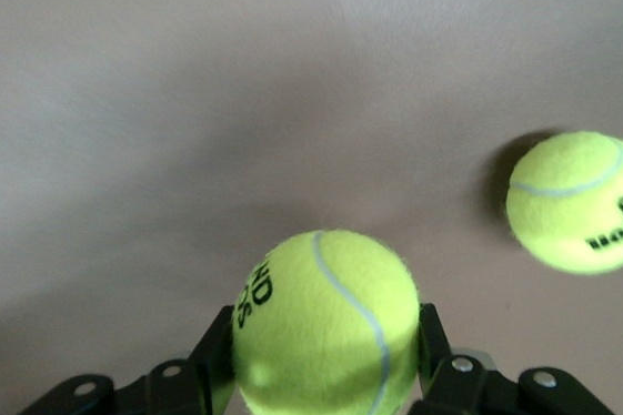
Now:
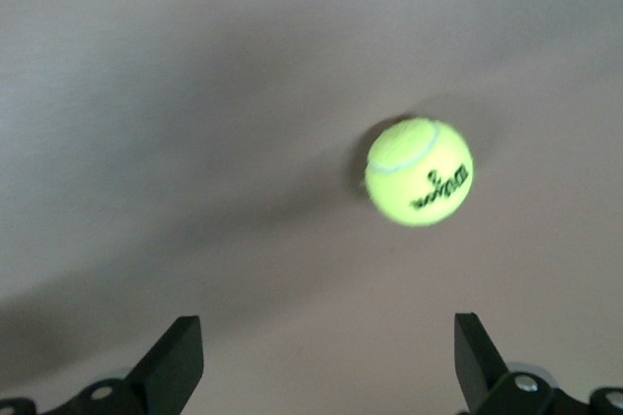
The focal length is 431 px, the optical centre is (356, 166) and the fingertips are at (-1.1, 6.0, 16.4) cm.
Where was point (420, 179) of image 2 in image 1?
[608, 207]
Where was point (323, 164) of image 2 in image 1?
[443, 184]
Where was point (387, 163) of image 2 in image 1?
[554, 184]
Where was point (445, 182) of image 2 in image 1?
out of view
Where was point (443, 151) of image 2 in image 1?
out of view
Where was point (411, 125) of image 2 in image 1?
[582, 138]
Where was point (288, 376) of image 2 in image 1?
out of view
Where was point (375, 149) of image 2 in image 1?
[531, 165]
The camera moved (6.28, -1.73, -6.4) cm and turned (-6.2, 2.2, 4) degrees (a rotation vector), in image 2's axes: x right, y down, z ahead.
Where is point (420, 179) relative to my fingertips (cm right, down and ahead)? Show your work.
Match in image 1: (608, 207)
Lens distortion: small
Without the rotation = (608, 207) rotated by (6.2, -2.2, -4) degrees = (586, 143)
Disparity in x = 586 - 420 = 166 px
Pixels from centre = 586 - 356 = 230 px
Depth = (focal length * move right - pixels from centre * move ahead) / disparity = (431 * 6.28 - 230 * (-6.4)) / 166 = (2706.68 - (-1472)) / 166 = 4178.68 / 166 = 25.2 cm
Right of the camera = (x - centre x) * depth / focal length = (420 - 356) * 25.2 / 431 = 3.7 cm
Down from the camera = (y - centre y) * depth / focal length = (179 - 166) * 25.2 / 431 = 0.8 cm
From the fingertips = (right, down, depth) - fingertips = (3.7, 0.8, 25.2) - (-1.1, 6.0, 16.4) = (4.8, -5.2, 8.8) cm
Between the fingers? no
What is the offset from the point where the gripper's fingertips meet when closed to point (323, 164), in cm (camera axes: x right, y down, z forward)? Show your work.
Match in image 1: (443, 184)
Lens distortion: small
Without the rotation = (443, 184) rotated by (6.2, -2.2, -4) degrees = (425, 132)
Disparity in x = 425 - 323 = 102 px
Pixels from centre = 425 - 356 = 69 px
Depth = (focal length * move right - pixels from centre * move ahead) / disparity = (431 * 6.28 - 69 * (-6.4)) / 102 = (2706.68 - (-441.6)) / 102 = 3148.28 / 102 = 30.9 cm
Right of the camera = (x - centre x) * depth / focal length = (323 - 356) * 30.9 / 431 = -2.4 cm
Down from the camera = (y - centre y) * depth / focal length = (164 - 166) * 30.9 / 431 = -0.1 cm
From the fingertips = (right, down, depth) - fingertips = (-2.4, -0.1, 30.9) - (-1.1, 6.0, 16.4) = (-1.3, -6.1, 14.5) cm
Between the fingers? no
